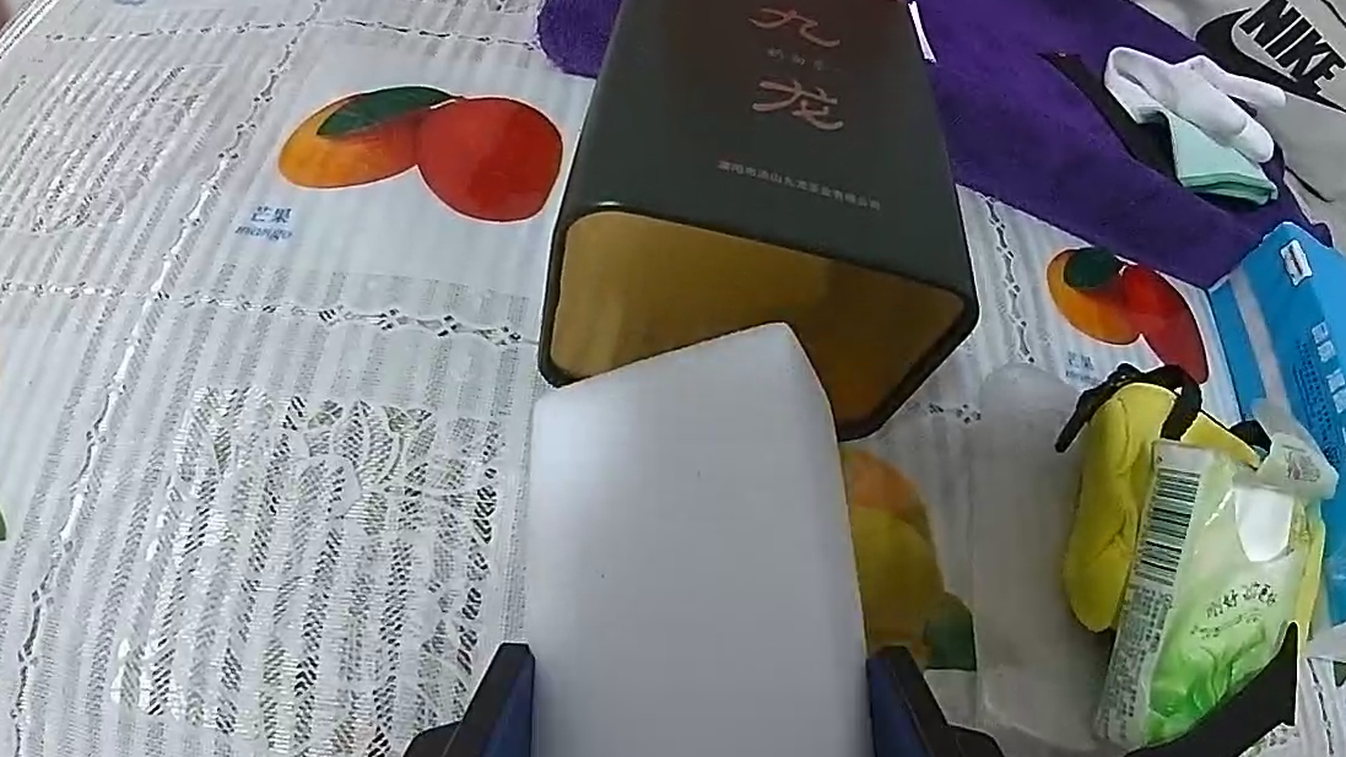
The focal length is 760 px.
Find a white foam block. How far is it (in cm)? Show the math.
Pixel: (691, 584)
Edge pixels: (527, 604), (854, 575)
Span in the image = √((854 − 527)² + (604 − 575)²) = 328 px
True span ≈ 5.0 cm
Distance from the camera = focal length × true span ÷ span in the image = 760 × 5.0 ÷ 328 = 11.6 cm
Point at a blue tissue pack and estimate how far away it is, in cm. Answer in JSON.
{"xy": [1304, 330], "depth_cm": 20.6}
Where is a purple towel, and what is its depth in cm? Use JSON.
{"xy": [998, 3], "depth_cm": 32.5}
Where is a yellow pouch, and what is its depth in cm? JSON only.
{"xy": [1134, 407], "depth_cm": 17.5}
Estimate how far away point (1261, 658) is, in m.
0.146
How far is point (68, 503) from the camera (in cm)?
12.6
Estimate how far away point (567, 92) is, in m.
0.214
